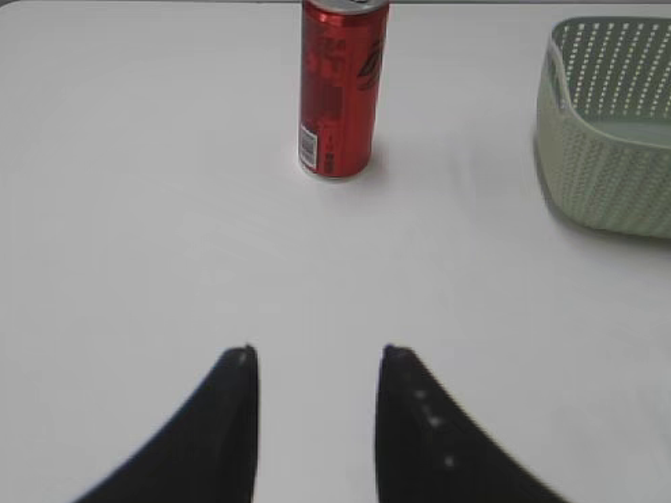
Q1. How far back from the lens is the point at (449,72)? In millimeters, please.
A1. 572 mm.

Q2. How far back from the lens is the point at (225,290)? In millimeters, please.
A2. 418 mm.

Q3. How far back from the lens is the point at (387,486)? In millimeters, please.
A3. 110 mm.

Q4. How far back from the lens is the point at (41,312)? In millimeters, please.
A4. 403 mm.

